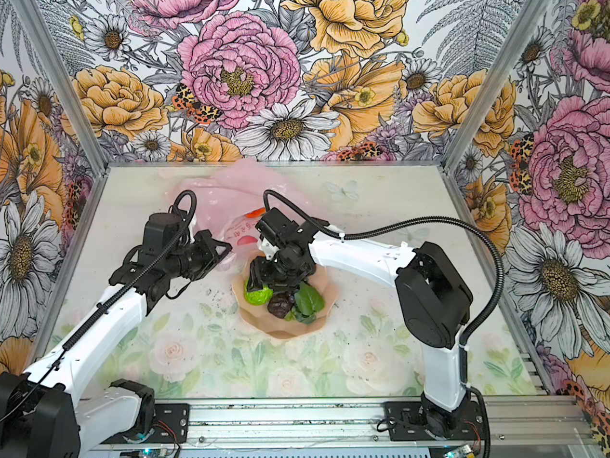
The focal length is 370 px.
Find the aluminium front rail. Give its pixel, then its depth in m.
(288, 426), 0.762 m
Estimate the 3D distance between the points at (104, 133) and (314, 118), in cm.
68.1
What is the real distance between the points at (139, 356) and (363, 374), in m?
0.508
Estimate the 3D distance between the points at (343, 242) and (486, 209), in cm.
72.5
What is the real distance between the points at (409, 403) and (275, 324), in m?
0.320
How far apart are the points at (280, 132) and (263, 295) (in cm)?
55.4
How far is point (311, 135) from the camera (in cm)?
121.0
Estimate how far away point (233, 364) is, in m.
0.831
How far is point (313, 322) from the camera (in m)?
0.860
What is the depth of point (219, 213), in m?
0.938
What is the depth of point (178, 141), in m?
1.221
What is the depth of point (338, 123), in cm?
116.7
